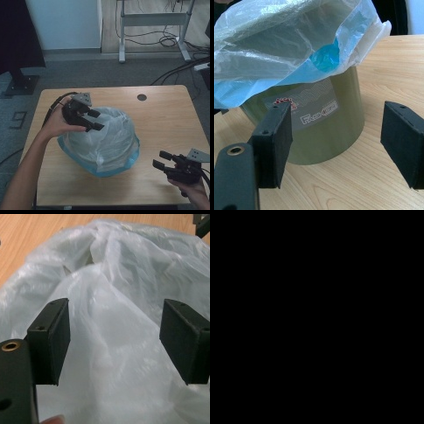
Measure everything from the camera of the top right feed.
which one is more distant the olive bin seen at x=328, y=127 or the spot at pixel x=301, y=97 the olive bin seen at x=328, y=127
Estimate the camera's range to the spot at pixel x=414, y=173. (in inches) about 3 inches
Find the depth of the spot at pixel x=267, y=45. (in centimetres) about 16 centimetres
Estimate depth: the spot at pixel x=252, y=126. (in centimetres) about 42 centimetres
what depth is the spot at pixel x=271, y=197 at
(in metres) about 0.25 metres
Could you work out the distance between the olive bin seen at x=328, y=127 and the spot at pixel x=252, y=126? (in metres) about 0.25 metres
